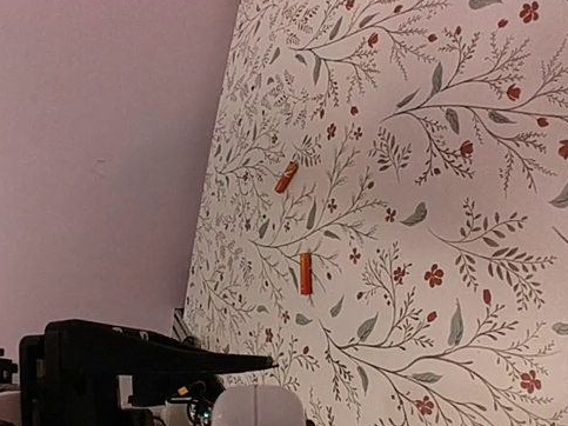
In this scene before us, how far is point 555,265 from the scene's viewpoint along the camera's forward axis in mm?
196

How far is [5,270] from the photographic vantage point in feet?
2.110

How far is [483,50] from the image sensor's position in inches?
9.94

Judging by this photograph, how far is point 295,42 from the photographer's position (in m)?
0.507

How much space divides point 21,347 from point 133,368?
55mm

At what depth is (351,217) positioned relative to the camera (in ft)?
1.212

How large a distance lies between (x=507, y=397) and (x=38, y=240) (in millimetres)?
771

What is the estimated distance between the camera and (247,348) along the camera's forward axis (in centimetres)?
51.9

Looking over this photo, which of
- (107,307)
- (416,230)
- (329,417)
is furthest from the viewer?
(107,307)

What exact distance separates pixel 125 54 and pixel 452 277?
0.701 meters

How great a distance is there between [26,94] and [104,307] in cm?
45.4

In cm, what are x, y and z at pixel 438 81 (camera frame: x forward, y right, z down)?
(29.1, 12.2, -10.3)

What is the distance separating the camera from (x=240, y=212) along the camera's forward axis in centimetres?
59.4

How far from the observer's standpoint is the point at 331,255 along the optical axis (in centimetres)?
38.8

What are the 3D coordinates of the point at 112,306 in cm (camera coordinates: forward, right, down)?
(76.1, -35.3, 19.2)

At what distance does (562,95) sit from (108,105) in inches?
28.43

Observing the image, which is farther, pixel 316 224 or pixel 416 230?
pixel 316 224

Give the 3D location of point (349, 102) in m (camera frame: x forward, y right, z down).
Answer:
(0.391, 0.067, -0.110)

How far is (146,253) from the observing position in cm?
78.0

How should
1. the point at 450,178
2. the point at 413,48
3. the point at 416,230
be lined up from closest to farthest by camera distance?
the point at 450,178
the point at 416,230
the point at 413,48

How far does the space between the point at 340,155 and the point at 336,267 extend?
0.360ft

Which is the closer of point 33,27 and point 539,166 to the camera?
point 539,166

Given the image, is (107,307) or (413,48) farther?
(107,307)
